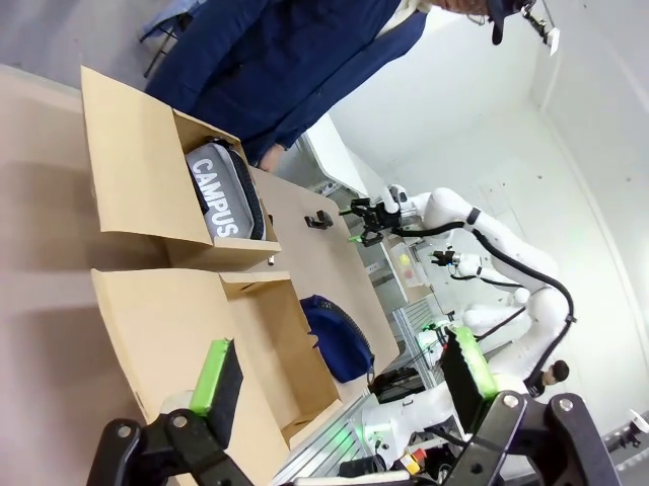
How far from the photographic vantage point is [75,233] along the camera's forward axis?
14.59 inches

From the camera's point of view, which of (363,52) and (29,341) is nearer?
(29,341)

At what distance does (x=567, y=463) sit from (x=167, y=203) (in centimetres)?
43.9

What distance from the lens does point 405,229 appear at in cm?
111.3

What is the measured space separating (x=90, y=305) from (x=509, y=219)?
349.0 centimetres

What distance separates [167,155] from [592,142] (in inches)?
139.90

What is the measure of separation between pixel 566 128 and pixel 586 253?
124.9 cm

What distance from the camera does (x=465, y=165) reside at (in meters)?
3.402

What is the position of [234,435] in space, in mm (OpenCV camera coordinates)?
(-87, 182, 319)

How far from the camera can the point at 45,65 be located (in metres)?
1.154

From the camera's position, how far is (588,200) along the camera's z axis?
287.5 cm

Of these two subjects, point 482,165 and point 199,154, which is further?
point 482,165

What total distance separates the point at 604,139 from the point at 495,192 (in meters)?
1.221

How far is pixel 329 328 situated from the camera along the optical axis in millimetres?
765

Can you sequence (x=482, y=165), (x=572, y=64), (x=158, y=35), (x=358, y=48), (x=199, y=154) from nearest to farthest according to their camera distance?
(x=199, y=154)
(x=358, y=48)
(x=158, y=35)
(x=572, y=64)
(x=482, y=165)

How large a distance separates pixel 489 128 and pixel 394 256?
2173mm

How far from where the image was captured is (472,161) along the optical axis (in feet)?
11.099

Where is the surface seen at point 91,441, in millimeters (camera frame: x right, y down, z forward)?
(-232, 193, 278)

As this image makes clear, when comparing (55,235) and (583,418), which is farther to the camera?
(55,235)

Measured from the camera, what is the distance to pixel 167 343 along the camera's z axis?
30.6 cm

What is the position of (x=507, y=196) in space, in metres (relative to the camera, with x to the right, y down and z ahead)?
(1.756, -0.495, 3.212)

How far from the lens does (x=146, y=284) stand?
31.8cm

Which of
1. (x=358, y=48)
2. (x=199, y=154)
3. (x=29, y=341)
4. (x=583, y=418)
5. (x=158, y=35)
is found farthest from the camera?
(x=158, y=35)
